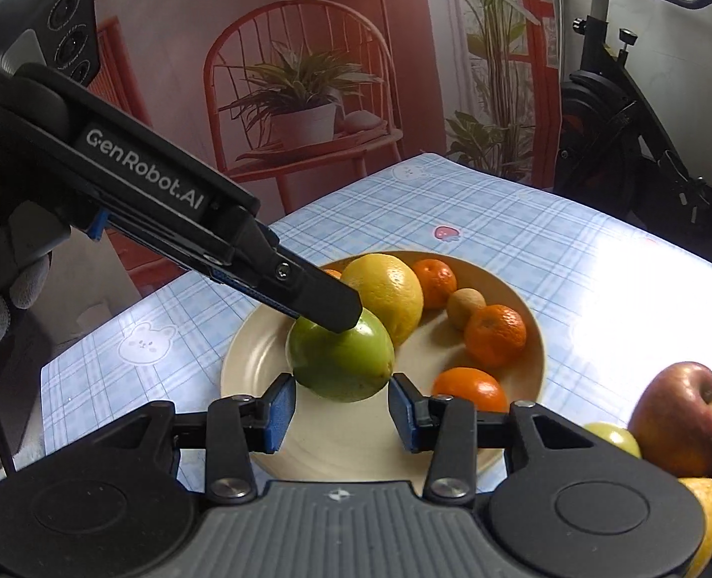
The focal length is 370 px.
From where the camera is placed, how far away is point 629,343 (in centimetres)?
20.9

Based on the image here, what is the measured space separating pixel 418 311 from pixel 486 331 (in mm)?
42

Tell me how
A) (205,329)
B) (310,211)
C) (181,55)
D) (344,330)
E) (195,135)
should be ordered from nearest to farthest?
(344,330) < (205,329) < (310,211) < (181,55) < (195,135)

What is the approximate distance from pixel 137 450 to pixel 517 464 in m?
0.08

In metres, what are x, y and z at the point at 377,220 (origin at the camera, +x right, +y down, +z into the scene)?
(0.023, -0.073, 0.393)

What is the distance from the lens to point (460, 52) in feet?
2.38

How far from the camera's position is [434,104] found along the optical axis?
0.79m

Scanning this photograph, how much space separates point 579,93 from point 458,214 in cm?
85.1

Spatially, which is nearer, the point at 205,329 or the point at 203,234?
the point at 203,234

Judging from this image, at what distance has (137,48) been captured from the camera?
531 millimetres

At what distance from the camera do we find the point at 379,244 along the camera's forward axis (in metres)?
0.35

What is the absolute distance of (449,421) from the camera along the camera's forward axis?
0.08 metres

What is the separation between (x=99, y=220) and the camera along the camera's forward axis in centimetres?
10.7

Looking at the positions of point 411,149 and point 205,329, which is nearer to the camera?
point 205,329

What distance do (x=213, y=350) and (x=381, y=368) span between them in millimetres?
182

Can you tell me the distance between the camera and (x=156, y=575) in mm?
33

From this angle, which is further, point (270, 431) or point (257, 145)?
point (257, 145)

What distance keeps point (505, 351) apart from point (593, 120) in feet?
3.31

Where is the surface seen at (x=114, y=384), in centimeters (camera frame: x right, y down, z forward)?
(-20.0, 8.0, 25.7)

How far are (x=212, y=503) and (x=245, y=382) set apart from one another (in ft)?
0.57

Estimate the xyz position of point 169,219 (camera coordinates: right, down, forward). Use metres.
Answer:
(-0.042, -0.016, 0.077)

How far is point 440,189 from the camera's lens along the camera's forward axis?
432 mm

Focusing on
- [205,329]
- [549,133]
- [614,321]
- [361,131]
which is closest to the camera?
[614,321]
